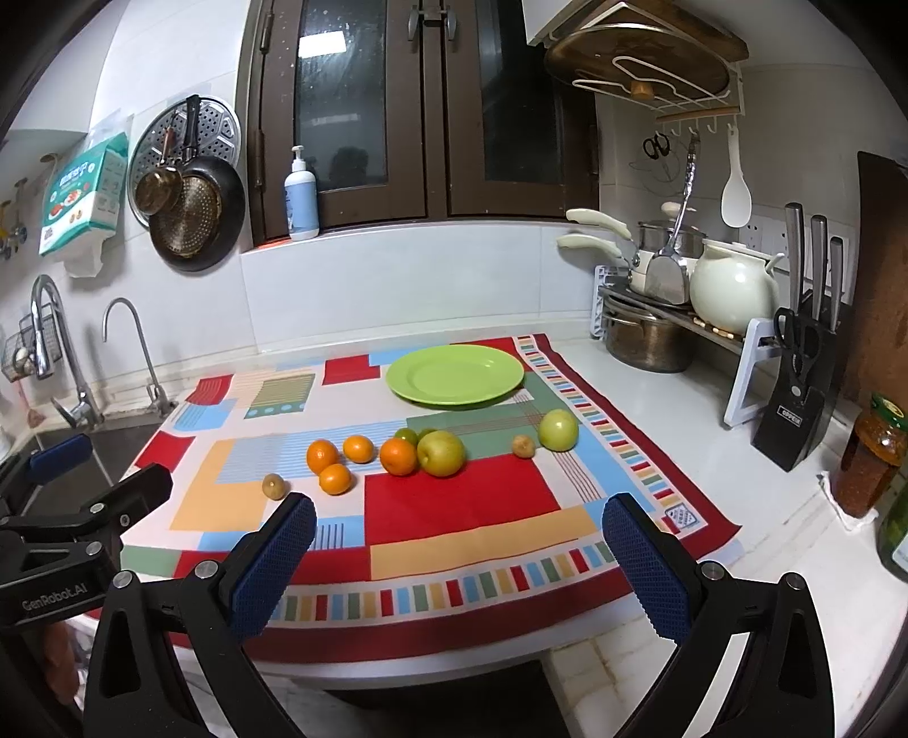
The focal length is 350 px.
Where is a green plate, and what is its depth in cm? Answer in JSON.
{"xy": [454, 375], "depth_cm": 58.1}
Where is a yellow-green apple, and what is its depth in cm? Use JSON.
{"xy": [441, 453], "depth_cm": 34.7}
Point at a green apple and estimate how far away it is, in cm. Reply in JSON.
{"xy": [558, 430], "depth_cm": 38.3}
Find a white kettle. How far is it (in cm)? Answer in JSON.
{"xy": [732, 293], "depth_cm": 36.2}
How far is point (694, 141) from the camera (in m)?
0.408
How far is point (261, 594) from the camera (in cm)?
6.7
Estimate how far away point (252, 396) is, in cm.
54.6
